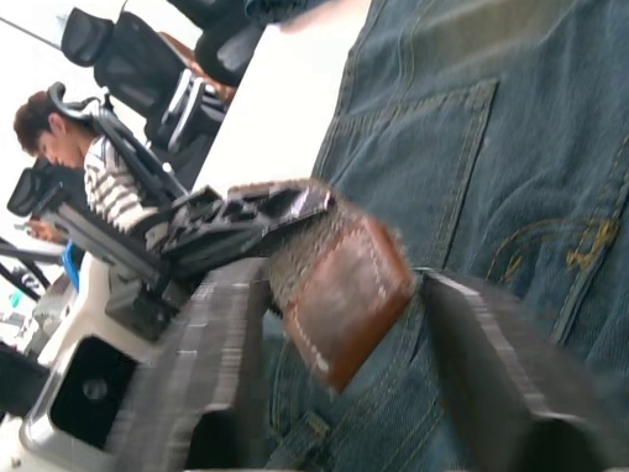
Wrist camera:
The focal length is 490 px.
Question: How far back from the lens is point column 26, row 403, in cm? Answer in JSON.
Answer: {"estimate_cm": 14.8}

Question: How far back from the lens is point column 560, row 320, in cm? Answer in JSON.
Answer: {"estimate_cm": 16.8}

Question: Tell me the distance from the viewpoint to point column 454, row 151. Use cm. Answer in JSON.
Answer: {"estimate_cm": 25.1}

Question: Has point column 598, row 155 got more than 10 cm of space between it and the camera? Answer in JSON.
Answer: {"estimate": true}

